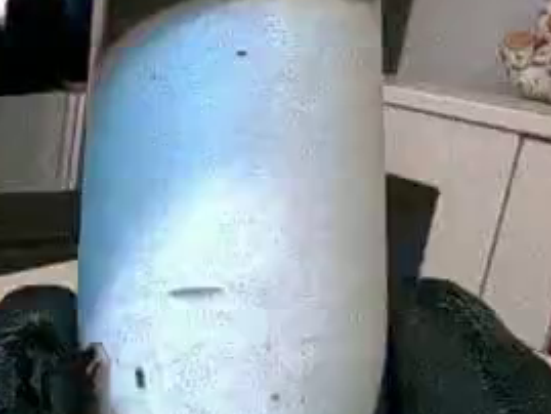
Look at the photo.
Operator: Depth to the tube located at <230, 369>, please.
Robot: Maybe 87 millimetres.
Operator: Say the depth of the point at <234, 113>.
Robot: Roughly 96 millimetres.
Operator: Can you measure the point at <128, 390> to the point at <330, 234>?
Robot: Approximately 29 millimetres.
